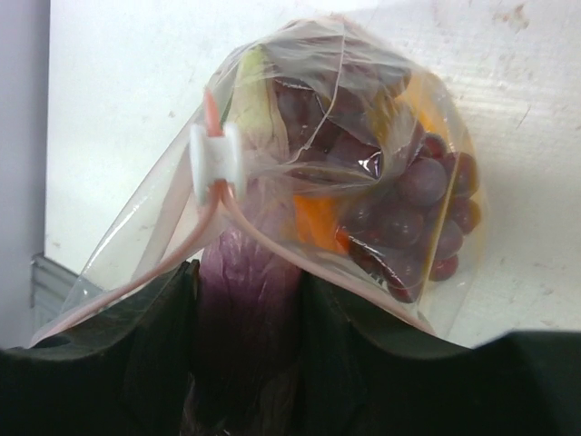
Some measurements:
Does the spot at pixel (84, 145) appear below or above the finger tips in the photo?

above

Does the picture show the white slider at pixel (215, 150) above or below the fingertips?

above

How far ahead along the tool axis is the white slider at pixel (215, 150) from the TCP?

19 mm

